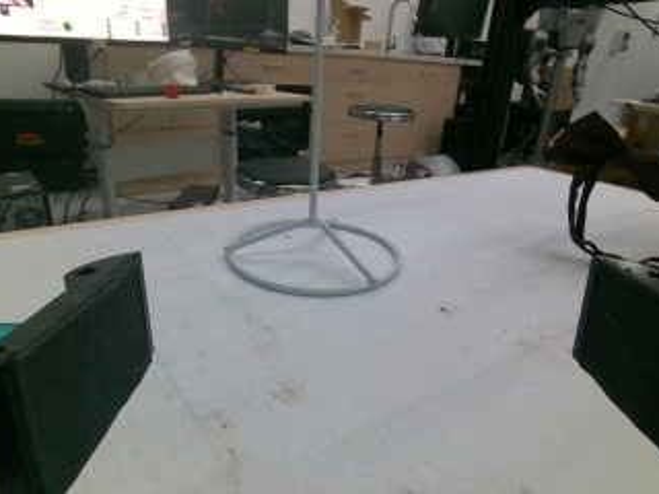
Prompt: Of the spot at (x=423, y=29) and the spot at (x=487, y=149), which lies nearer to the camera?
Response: spot at (x=487, y=149)

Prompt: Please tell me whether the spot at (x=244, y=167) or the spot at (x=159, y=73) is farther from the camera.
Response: spot at (x=159, y=73)

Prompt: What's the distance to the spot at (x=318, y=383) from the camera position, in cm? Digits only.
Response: 22

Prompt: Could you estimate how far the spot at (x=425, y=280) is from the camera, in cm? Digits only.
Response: 33

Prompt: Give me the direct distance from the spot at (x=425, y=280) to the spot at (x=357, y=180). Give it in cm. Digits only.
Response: 281

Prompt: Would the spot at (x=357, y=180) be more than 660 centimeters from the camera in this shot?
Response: no

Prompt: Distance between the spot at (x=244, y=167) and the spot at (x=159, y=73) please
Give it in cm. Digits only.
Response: 66

